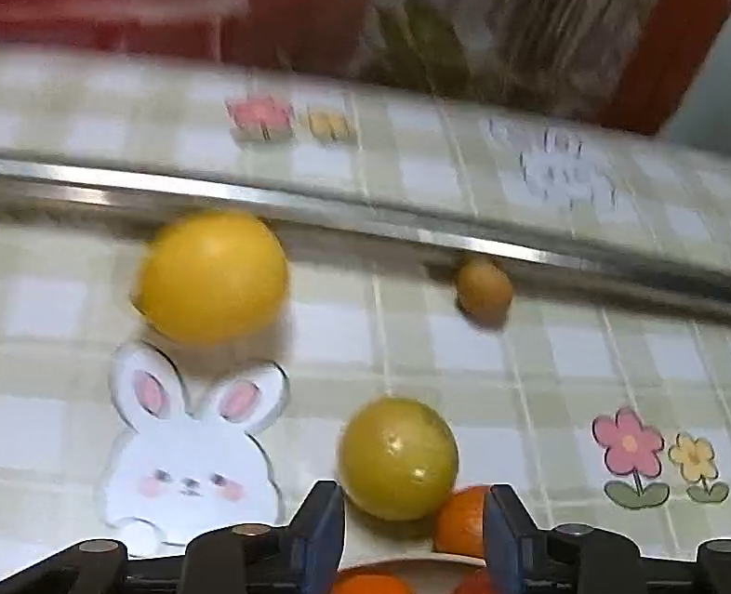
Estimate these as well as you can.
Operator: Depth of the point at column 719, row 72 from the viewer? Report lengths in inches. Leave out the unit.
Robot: 36.9
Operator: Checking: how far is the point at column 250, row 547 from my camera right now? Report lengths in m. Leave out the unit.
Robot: 0.098
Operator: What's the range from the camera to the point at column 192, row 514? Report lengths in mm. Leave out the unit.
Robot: 227
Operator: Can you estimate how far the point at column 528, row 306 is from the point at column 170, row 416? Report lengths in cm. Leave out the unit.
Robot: 18.4
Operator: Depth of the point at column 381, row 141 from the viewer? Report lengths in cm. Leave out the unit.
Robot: 40.7
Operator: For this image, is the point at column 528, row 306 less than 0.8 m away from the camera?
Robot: yes
